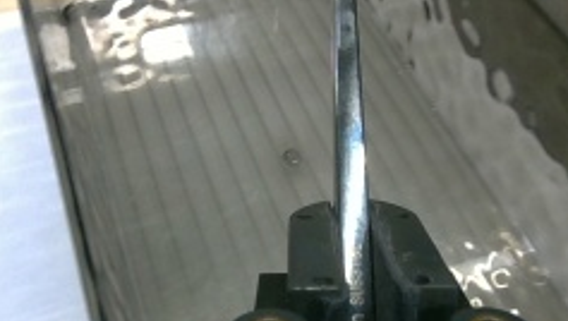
- lens-to-point 425,15 distance: 0.23 m
- Distance (point 53,228, point 190,212): 0.05 m
- camera-to-point 461,161 distance: 0.22 m
